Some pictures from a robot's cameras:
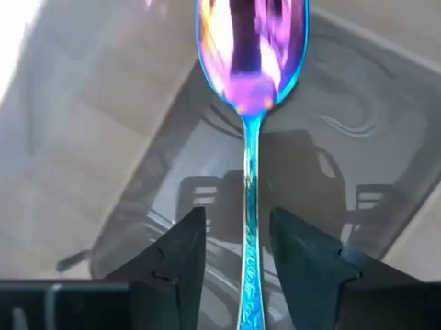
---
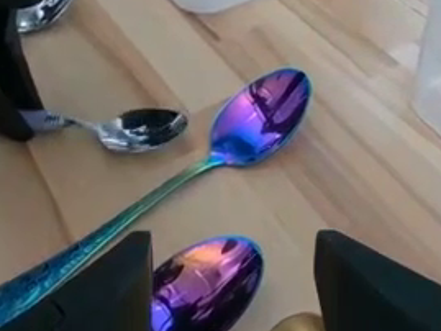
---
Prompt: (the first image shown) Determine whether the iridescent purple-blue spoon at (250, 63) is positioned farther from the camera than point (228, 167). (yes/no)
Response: no

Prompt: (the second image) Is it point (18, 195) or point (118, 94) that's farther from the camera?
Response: point (118, 94)

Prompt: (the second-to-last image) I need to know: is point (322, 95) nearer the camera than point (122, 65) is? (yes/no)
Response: yes

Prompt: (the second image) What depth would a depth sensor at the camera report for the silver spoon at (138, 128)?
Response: 29.7 centimetres

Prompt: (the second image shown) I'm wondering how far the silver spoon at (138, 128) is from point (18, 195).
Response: 7.4 centimetres

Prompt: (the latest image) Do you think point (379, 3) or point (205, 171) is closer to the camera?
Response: point (205, 171)

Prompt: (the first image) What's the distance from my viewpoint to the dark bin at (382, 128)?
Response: 12.9 centimetres

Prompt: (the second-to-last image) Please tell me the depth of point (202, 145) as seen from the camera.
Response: 14.6 centimetres

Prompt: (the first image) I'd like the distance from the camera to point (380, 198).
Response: 13.0 centimetres

